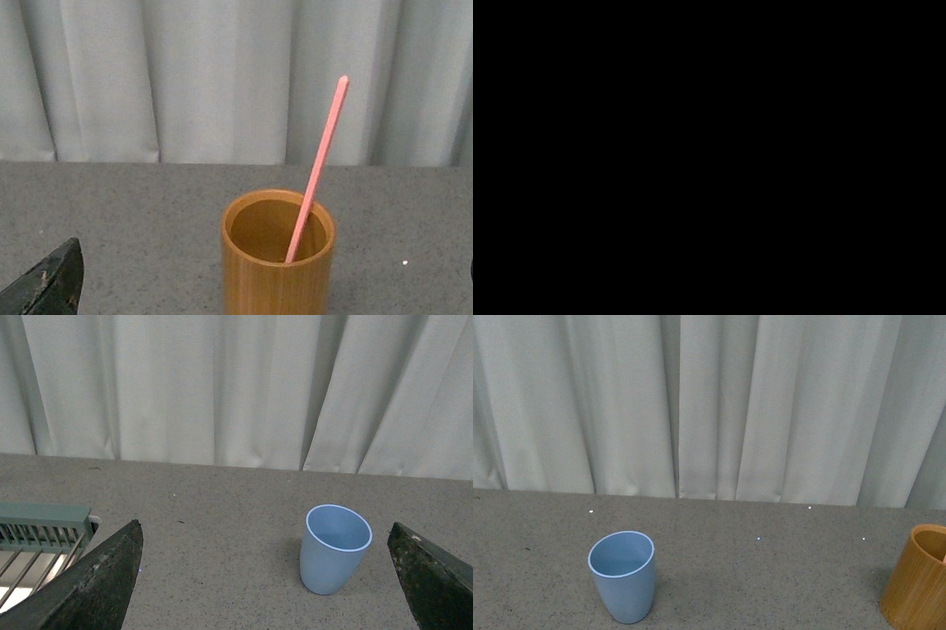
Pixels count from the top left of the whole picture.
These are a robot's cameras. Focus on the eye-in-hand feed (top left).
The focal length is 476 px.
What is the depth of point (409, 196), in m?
0.578
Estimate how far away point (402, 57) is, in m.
0.623
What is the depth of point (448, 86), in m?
0.591
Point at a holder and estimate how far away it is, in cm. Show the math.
Position in the image: (277, 287)
Edge pixels: (224, 285), (328, 285)
Span in the image = 328 - 224 = 104 px
Actual span: about 7.4 cm
Depth = focal length * actual span / span in the image = 476 * 7.4 / 104 = 33.9 cm
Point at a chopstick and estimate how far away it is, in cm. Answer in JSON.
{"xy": [318, 167], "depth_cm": 34.8}
